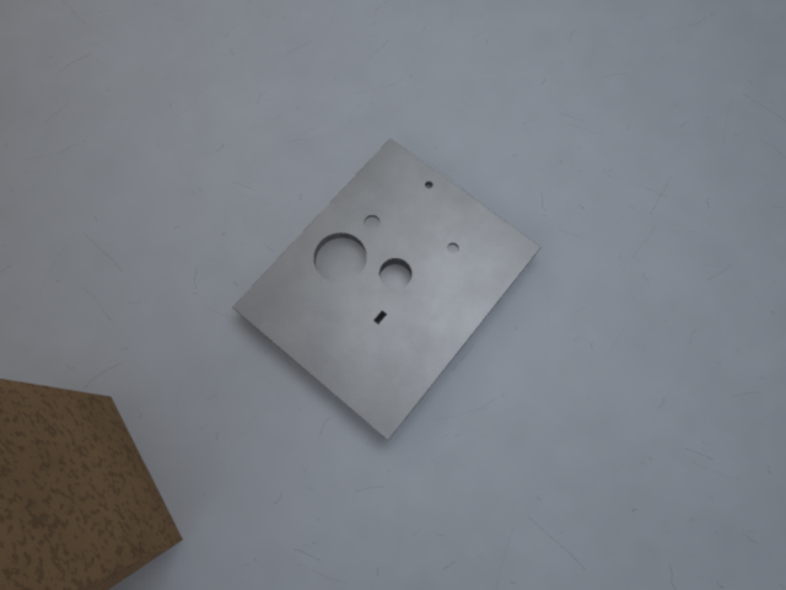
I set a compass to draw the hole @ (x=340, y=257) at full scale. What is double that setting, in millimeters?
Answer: 40
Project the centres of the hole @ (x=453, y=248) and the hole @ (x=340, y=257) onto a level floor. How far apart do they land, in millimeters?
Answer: 84
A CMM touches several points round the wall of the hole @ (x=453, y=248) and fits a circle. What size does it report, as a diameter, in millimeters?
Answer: 9
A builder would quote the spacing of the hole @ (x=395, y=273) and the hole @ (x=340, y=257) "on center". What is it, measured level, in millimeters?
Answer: 43
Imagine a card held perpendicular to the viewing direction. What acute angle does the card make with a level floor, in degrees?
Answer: 16
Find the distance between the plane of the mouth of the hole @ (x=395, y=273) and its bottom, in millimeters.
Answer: 14
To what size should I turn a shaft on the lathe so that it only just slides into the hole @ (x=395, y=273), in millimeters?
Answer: 24
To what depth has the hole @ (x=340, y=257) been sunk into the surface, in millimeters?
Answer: 11
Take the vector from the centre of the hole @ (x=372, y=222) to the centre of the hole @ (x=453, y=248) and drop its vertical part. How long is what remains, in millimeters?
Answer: 64
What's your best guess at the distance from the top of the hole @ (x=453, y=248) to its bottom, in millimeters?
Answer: 4
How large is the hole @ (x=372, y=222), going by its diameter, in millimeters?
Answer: 12
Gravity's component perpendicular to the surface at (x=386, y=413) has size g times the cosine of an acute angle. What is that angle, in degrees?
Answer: 0
